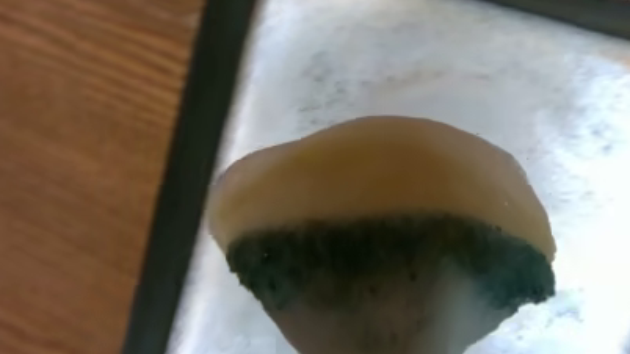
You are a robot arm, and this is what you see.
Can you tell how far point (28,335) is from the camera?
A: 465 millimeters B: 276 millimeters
B
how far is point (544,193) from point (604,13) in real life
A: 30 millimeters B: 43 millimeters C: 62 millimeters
C
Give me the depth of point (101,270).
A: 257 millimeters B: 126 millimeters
A
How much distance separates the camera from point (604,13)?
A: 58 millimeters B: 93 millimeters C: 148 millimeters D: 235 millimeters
C
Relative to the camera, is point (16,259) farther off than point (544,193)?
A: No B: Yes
B
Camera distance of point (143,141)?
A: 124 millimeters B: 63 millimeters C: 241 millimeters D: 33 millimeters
C
